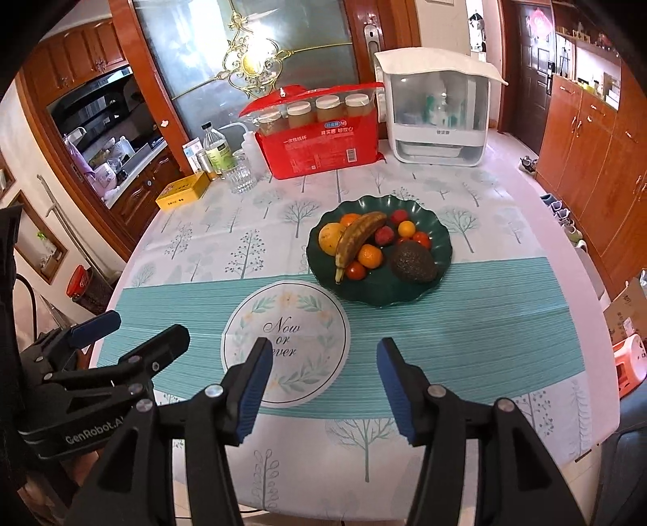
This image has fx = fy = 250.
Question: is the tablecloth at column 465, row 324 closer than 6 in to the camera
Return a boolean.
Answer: false

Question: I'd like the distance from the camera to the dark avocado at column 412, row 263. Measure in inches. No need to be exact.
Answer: 13 in or so.

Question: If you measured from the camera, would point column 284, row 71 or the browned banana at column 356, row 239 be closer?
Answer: The browned banana at column 356, row 239 is closer.

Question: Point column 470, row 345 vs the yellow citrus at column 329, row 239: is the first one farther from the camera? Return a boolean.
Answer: false

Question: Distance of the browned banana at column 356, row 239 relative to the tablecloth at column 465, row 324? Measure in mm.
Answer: Just about 204 mm.

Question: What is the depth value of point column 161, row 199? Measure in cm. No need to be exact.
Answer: Its depth is about 66 cm.

